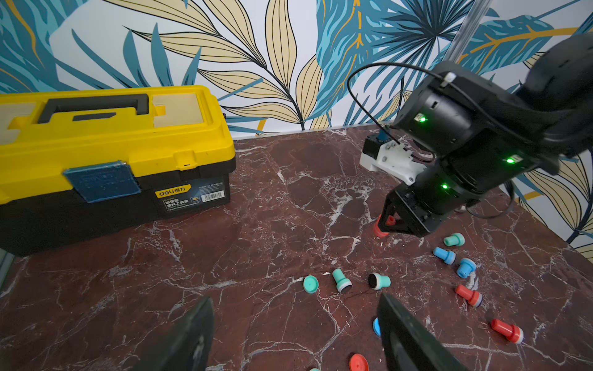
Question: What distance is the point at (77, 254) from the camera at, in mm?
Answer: around 343 mm

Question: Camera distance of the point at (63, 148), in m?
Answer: around 0.253 m

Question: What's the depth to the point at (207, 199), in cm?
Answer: around 40.9 cm

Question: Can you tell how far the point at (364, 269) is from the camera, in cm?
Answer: around 40.3 cm

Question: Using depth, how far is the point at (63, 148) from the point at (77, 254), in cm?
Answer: around 19.1 cm

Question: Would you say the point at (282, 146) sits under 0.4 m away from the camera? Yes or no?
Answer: no

